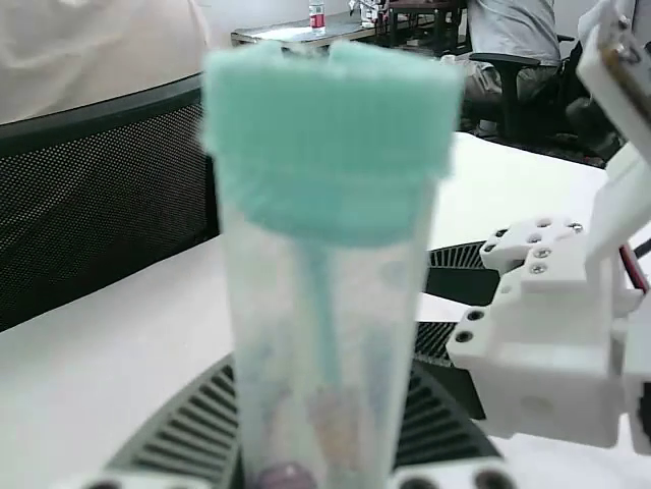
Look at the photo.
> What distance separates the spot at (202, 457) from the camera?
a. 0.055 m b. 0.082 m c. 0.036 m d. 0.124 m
d. 0.124 m
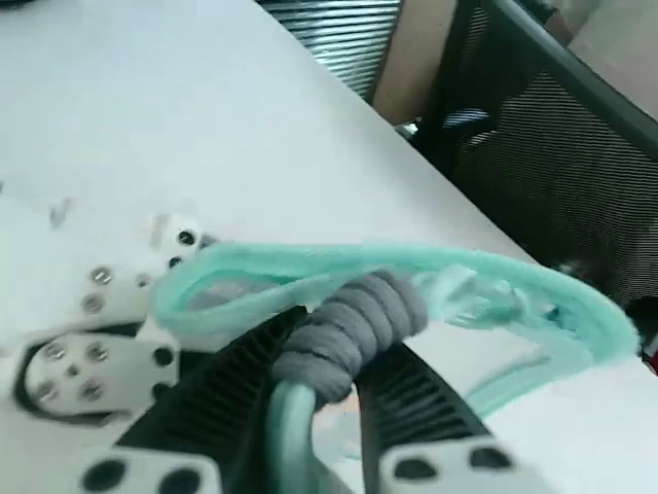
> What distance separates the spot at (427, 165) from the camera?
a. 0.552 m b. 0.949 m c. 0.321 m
a. 0.552 m
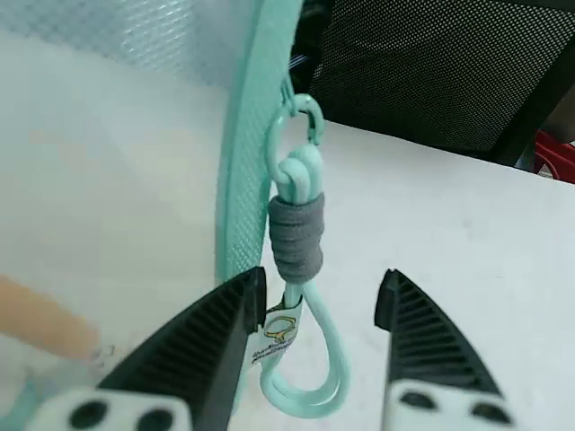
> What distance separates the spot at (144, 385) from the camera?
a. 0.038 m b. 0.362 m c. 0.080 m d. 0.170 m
c. 0.080 m
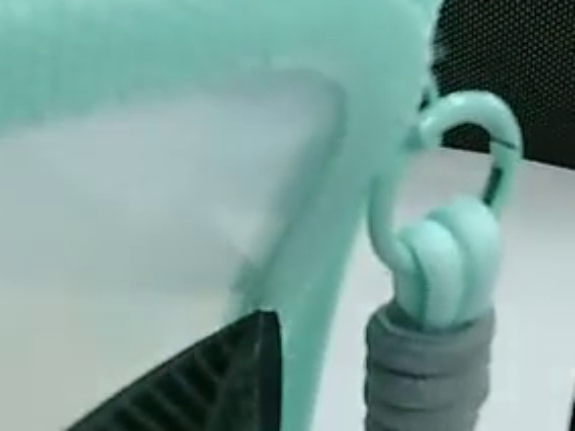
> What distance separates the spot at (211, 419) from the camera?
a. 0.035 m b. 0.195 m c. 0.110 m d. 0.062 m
c. 0.110 m
